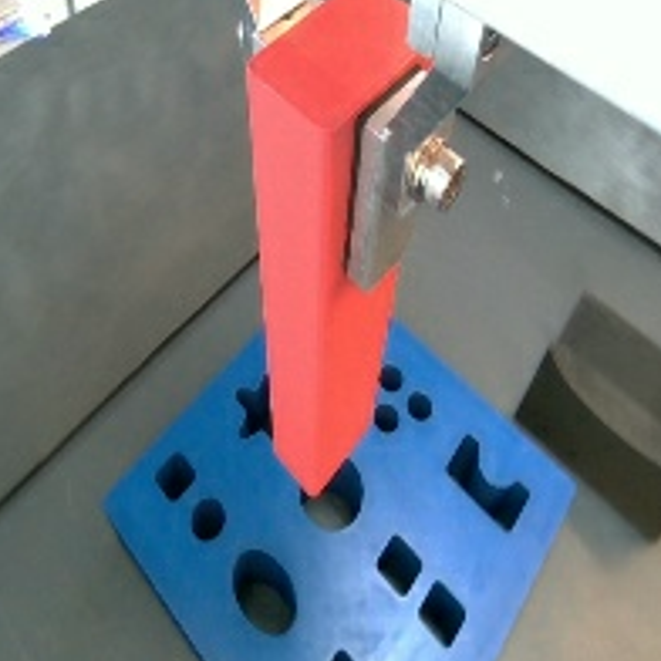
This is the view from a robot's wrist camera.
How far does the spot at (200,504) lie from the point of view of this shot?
It's 34.7 cm away.
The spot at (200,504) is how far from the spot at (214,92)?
~28.0 cm
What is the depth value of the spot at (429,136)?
Its depth is about 11.5 cm.
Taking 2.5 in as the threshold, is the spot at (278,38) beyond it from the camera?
Yes
